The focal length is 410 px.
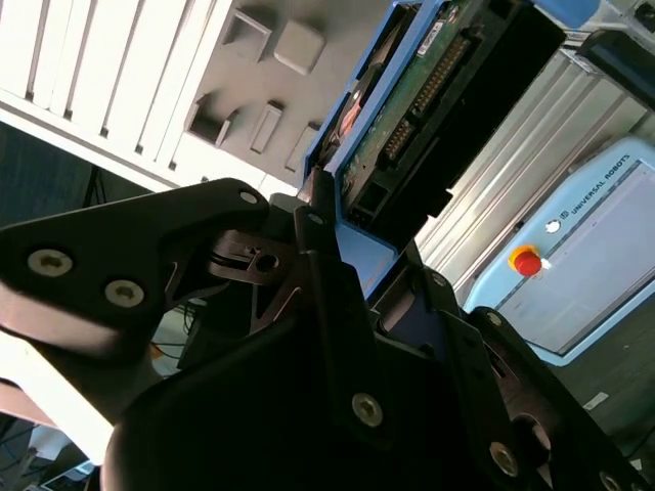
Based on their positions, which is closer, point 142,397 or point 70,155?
point 142,397

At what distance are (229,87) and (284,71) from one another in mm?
59

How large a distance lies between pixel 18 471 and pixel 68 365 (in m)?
2.577

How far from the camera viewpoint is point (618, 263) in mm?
502

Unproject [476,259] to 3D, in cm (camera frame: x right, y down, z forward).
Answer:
(19.9, 2.3, 53.6)

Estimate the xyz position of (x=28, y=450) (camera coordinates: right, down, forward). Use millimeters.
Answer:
(-1364, 954, 1835)

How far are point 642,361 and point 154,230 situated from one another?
2300 millimetres

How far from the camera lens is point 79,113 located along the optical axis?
0.439m

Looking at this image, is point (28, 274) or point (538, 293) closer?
point (28, 274)

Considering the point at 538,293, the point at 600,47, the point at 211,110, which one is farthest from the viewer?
the point at 538,293

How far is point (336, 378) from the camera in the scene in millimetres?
70

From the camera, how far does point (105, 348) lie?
6.7cm

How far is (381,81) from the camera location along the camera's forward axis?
0.152 metres

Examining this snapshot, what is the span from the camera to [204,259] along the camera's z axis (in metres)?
0.106

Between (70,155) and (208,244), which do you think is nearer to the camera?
(208,244)

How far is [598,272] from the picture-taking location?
506 millimetres

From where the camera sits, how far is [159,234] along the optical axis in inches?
3.38

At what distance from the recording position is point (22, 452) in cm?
184.7

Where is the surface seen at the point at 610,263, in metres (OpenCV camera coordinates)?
(0.355, 0.027, 0.501)

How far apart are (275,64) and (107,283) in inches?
15.08

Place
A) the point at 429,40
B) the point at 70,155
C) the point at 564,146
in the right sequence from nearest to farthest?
1. the point at 429,40
2. the point at 564,146
3. the point at 70,155

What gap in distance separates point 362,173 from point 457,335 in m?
0.066

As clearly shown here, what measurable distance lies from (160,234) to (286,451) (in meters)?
0.051
